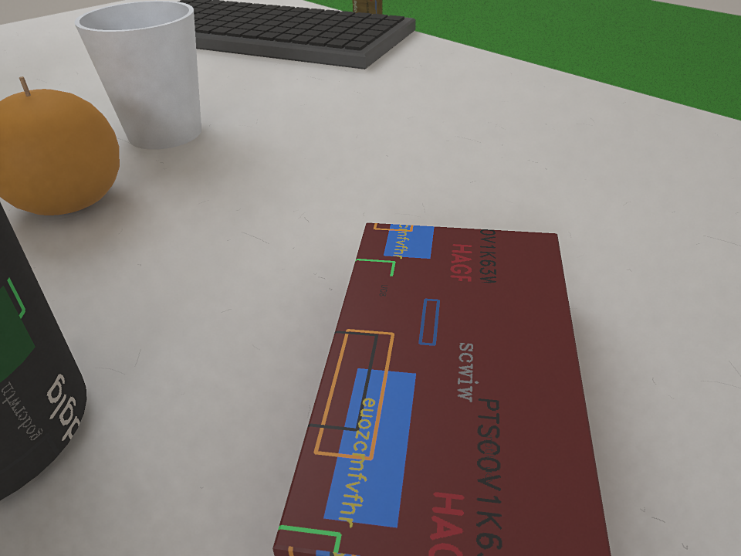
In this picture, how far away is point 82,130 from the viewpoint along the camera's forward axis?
0.334 m

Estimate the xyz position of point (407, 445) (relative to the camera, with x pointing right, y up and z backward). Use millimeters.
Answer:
(11, -51, -183)

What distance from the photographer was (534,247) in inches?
10.36

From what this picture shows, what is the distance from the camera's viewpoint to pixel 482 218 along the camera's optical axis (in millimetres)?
349

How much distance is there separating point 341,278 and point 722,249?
0.202 m

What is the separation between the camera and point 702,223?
33.9 centimetres

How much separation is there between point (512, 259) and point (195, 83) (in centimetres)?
28.6

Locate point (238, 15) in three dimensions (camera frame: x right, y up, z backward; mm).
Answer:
(-145, 288, -658)

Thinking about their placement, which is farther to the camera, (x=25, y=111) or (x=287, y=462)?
(x=25, y=111)

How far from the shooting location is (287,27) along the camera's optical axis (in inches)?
24.27

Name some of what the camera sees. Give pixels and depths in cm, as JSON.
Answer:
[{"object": "cup", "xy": [147, 69], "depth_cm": 39.4}]

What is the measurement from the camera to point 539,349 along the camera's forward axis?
214 mm

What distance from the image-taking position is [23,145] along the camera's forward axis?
1.046 ft

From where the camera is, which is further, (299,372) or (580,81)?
(580,81)

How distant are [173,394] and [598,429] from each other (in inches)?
6.73

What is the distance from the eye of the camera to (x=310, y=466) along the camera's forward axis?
0.179m

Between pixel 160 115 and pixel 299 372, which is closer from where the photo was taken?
pixel 299 372

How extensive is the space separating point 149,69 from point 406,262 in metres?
0.249
